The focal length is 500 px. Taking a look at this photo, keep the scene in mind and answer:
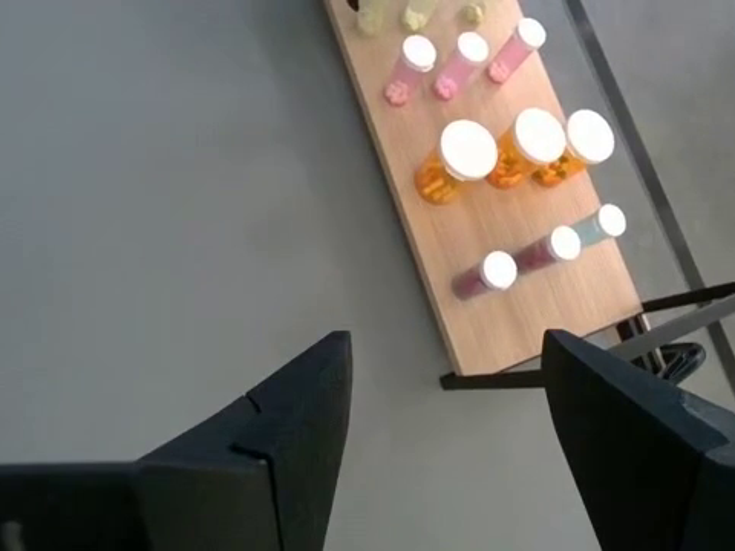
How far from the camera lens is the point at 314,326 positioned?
1.331 feet

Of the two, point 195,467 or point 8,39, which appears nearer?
point 195,467

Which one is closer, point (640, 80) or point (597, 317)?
point (597, 317)

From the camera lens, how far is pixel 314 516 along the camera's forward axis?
7.6cm

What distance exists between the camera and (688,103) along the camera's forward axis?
174.7 centimetres

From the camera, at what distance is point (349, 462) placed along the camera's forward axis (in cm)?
38.7

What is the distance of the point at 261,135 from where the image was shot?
433 mm

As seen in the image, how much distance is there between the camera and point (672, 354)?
18.45 inches

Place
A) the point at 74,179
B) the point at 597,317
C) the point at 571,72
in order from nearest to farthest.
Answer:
the point at 74,179
the point at 597,317
the point at 571,72

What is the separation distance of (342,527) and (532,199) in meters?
0.312

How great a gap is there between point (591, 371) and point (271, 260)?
34.8cm

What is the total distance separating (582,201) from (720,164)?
1.719m

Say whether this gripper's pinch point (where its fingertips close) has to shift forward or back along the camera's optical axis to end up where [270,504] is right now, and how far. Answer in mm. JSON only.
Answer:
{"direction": "back", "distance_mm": 50}

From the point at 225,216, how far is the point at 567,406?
358 mm

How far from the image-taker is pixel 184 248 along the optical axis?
395 mm

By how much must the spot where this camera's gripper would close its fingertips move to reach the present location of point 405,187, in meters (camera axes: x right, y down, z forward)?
(0.012, -0.091, 0.296)

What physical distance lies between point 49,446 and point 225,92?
11.70 inches

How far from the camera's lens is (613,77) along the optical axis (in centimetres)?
168.3

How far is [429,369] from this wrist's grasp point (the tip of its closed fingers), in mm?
321

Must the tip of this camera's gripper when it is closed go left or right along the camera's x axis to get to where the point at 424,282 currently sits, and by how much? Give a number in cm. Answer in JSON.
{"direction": "right", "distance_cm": 2.7}

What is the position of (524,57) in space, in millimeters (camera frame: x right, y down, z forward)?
(134, -186, 412)

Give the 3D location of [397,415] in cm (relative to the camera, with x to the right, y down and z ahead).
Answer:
(2.5, 11.5, 40.5)

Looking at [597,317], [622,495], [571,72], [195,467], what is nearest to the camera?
[195,467]

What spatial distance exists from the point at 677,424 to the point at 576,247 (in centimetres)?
31.6

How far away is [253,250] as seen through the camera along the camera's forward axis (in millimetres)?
408

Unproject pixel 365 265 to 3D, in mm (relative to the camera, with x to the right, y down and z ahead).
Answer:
(-1, -9, 429)
